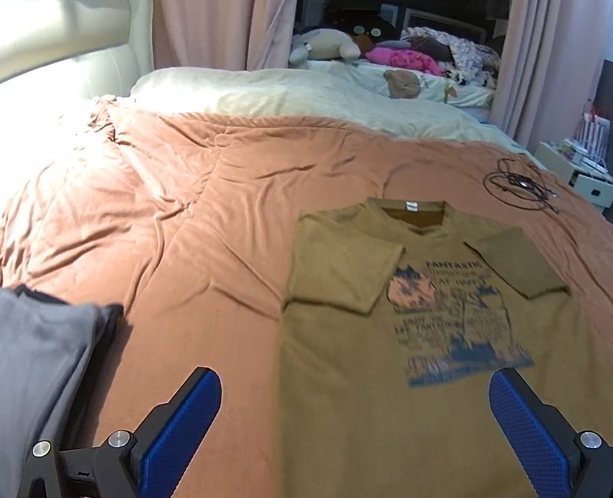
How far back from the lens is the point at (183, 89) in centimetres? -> About 101.5 cm from the camera.
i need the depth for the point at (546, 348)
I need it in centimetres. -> Looks like 35.7 cm.
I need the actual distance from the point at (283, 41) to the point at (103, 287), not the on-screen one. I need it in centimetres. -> Estimated: 128.8 cm.
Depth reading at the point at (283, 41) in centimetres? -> The point at (283, 41) sits about 125.4 cm away.
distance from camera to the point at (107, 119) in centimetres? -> Close to 72.8 cm.
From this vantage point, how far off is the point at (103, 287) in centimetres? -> Approximately 45.9 cm.
